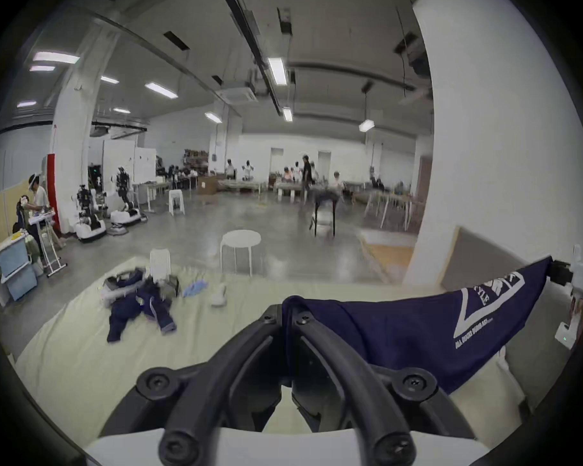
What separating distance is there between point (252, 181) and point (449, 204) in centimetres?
716.6

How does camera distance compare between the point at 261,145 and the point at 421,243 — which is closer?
the point at 421,243

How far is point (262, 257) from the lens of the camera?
2165mm

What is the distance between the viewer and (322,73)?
5.25 m

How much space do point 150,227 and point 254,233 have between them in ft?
8.45

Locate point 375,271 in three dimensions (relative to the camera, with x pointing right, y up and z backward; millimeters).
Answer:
(998, -451, -1987)

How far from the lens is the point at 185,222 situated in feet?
10.40

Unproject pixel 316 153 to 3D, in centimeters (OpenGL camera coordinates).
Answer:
(105.5, 328.3, -707.3)

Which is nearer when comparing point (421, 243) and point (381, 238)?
point (421, 243)

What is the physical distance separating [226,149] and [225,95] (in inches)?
123.05

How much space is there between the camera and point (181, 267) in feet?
2.87

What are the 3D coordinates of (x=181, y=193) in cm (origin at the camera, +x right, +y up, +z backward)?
(-248.5, 88.4, -357.8)

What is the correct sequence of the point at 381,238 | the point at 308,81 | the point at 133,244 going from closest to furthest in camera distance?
the point at 133,244 < the point at 381,238 < the point at 308,81

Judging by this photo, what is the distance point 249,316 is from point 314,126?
7.96m

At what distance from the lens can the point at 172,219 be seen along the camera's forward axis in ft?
10.77

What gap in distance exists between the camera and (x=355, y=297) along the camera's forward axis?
774mm

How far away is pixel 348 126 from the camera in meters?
6.79

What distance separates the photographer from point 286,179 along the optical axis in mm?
7250

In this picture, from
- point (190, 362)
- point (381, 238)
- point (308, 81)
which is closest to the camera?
point (190, 362)

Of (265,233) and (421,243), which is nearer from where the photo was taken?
(421,243)

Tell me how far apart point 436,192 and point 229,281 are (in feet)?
4.82

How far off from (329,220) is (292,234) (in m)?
0.66

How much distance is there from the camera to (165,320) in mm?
492
